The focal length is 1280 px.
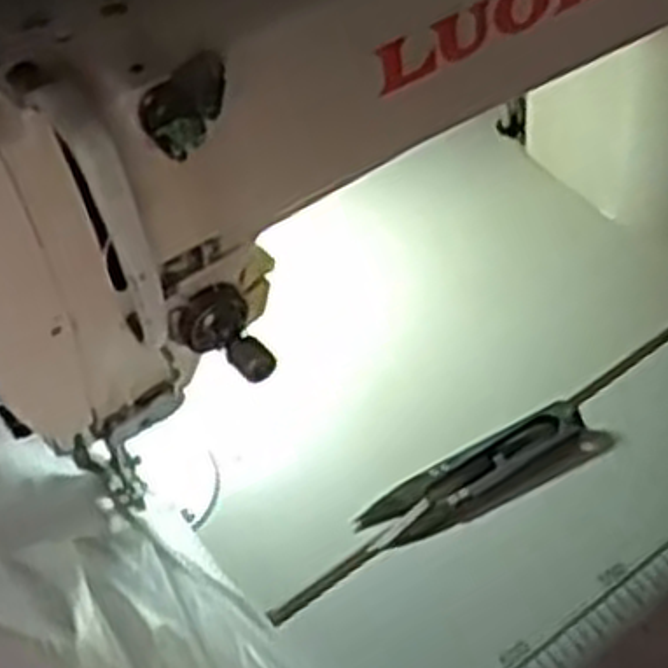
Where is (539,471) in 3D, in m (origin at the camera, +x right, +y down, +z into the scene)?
(0.086, 0.057, 0.532)

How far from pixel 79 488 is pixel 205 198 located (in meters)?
0.179

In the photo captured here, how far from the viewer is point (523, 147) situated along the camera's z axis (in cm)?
66.8

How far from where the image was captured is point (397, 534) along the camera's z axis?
0.519 m

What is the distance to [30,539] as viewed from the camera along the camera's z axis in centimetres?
49.1

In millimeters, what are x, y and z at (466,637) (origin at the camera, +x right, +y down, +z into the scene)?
(50, 115, 488)

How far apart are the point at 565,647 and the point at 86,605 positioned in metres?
0.176

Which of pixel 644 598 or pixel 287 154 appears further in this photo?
pixel 644 598

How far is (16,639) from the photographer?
40.0cm

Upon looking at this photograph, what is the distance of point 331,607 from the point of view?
48.3 cm

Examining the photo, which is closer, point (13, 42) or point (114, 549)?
point (13, 42)

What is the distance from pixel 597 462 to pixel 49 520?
221 millimetres

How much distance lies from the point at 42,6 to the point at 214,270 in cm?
9.9

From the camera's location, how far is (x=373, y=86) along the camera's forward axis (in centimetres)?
41.8

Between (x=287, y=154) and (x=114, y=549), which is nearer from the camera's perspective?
(x=287, y=154)

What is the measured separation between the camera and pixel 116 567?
49.5 centimetres

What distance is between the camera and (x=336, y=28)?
0.401m

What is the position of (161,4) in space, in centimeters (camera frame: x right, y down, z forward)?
(-5.2, -10.0, 39.1)

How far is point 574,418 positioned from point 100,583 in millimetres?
204

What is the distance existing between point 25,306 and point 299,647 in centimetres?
16.7

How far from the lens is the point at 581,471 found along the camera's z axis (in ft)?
1.739
